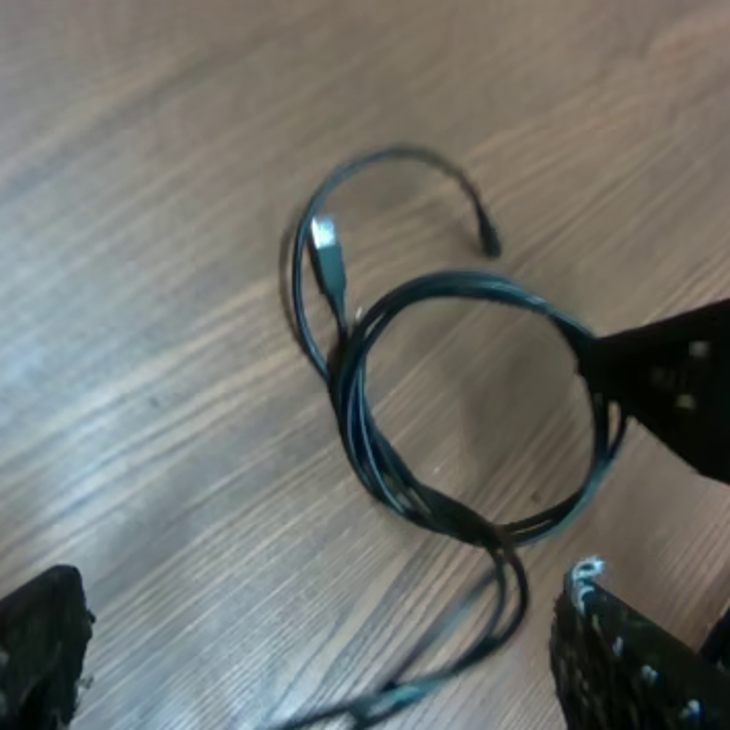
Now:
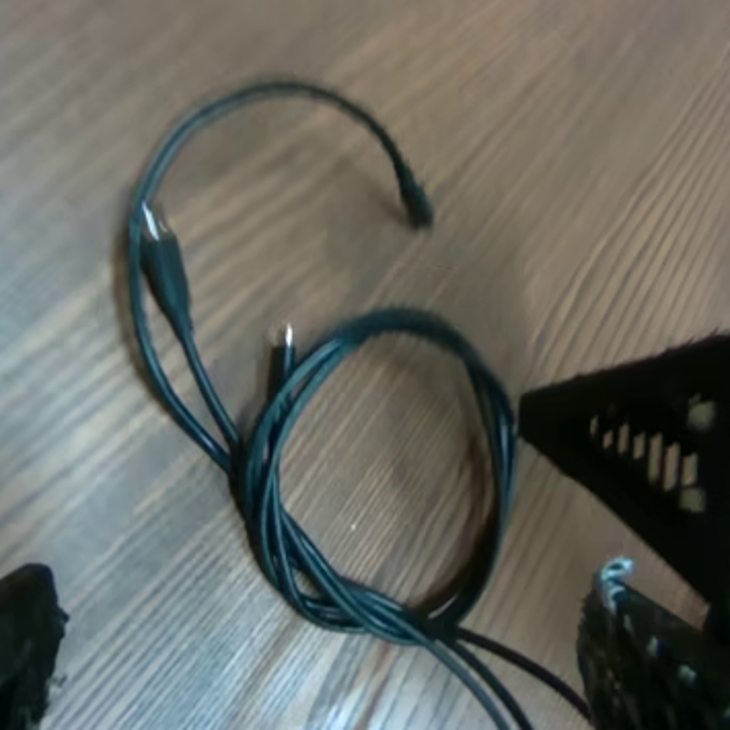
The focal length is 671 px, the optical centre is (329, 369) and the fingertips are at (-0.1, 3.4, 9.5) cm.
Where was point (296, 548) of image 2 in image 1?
[377, 446]
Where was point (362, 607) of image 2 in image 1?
[436, 506]
